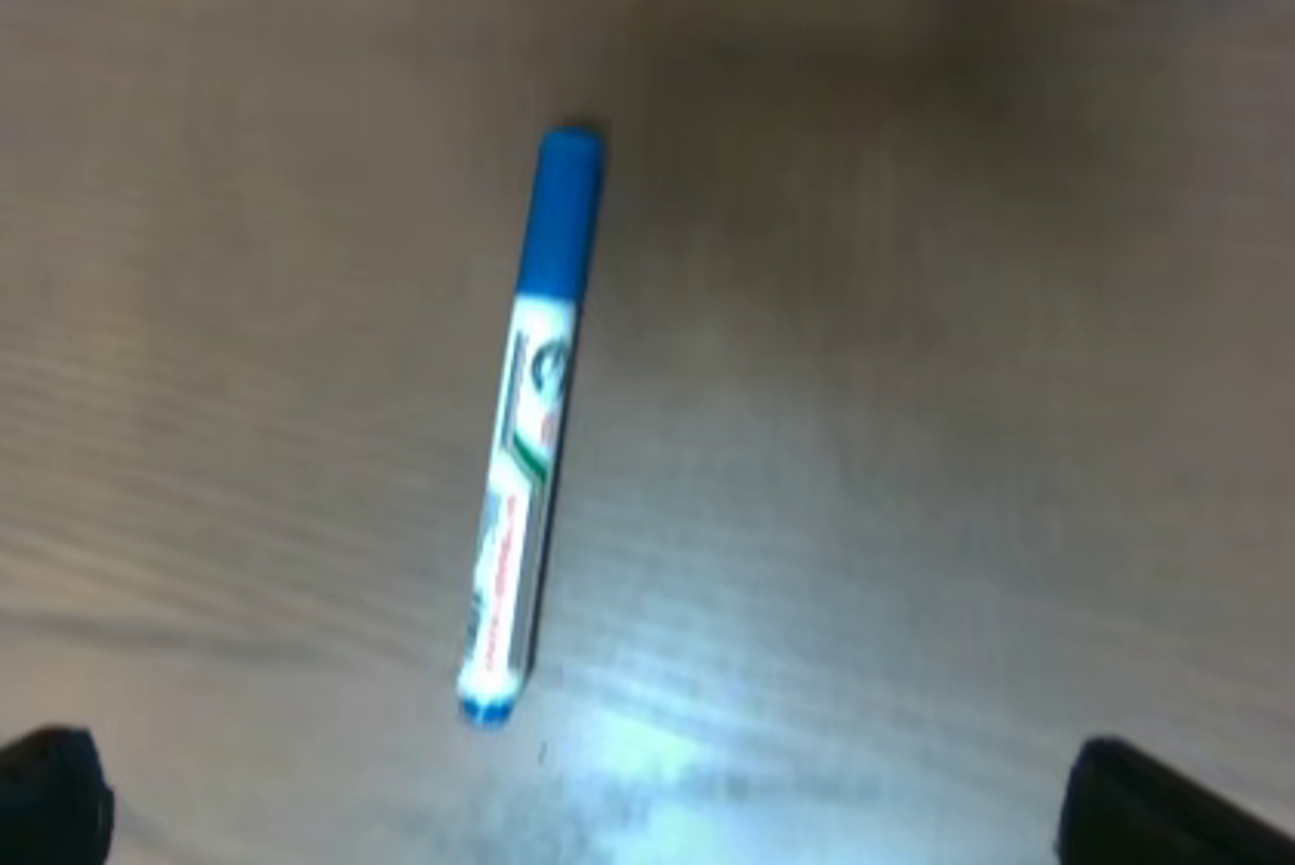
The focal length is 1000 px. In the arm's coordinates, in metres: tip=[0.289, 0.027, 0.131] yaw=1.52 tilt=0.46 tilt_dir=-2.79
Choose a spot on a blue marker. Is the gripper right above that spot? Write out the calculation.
Blue marker: at (552, 278)
Where the gripper would land: (682, 556)
Error right in the picture ≈ -0.029 m
Error up in the picture ≈ 0.065 m
Picture right, in the arm's axes = (cos(yaw), sin(yaw)) = (cos(1.52), sin(1.52)) = (0.051, 0.999)
Picture up, in the arm's axes = (-sin(yaw), cos(yaw)) = (-0.999, 0.051)
Move = error right × picture right + error up × picture up = -0.029 × (0.051, 0.999) + 0.065 × (-0.999, 0.051) = (-0.066, -0.026) m
Target = tip + move = (0.289, 0.027) + (-0.066, -0.026) = (0.223, 0.001) m
Length of the move = √((-0.066)² + (-0.026)²) = 0.071 m
Lined up (within 0.02 m)? 0.071 ≥ 0.02, so no
